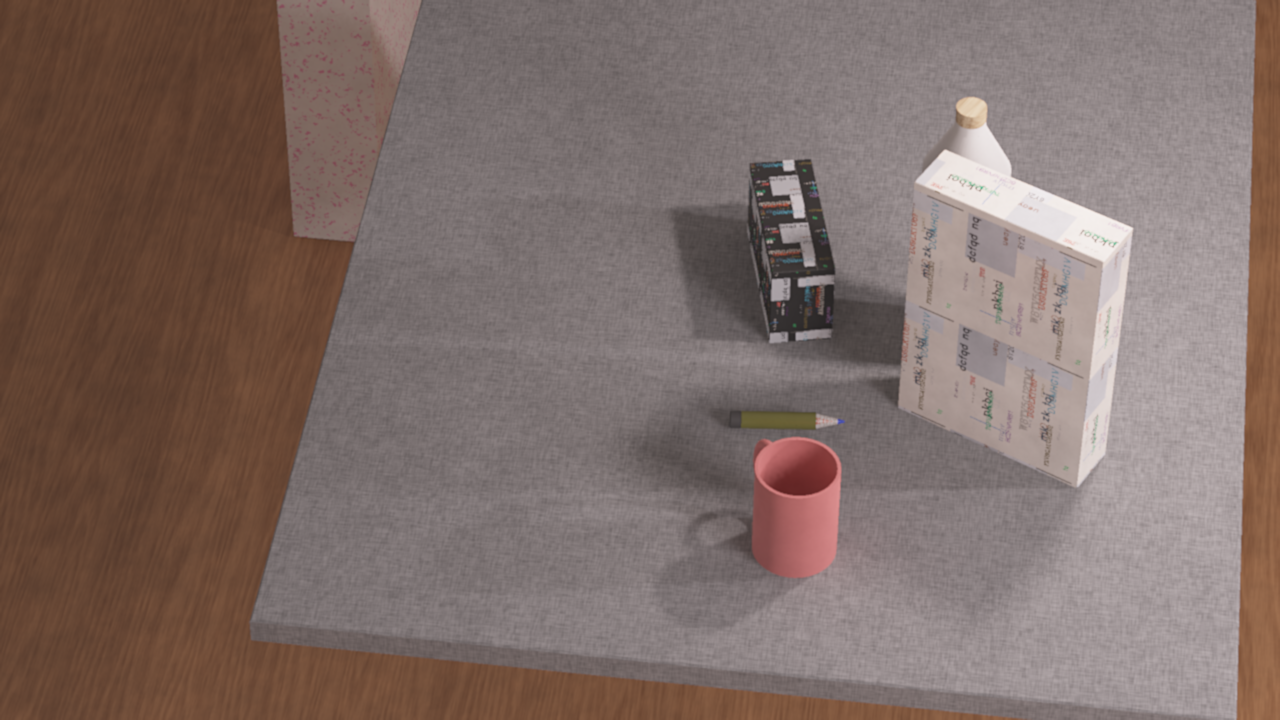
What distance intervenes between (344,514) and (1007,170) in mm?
739

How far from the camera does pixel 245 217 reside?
17.396 ft

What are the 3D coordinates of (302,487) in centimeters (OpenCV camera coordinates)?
(-33.5, 12.7, 389.6)

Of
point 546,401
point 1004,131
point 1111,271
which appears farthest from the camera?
point 1004,131

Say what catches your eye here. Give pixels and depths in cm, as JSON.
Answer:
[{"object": "mug", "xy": [795, 506], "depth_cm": 374.3}]

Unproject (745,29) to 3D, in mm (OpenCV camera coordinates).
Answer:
(119, -373, 4429)

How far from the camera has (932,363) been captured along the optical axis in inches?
154.08

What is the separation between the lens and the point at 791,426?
12.958ft

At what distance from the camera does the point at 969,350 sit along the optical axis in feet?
12.702

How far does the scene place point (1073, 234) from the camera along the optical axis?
372.0 centimetres

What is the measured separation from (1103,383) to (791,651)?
41.3 centimetres

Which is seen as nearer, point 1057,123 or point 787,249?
point 787,249

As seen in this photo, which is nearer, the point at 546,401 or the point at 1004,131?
the point at 546,401

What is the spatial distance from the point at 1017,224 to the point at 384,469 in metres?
0.684

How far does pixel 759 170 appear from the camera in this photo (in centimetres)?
410.0

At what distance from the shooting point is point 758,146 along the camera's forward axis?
4281 mm

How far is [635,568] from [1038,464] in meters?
0.424

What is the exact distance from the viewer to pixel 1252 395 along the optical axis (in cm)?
506.2
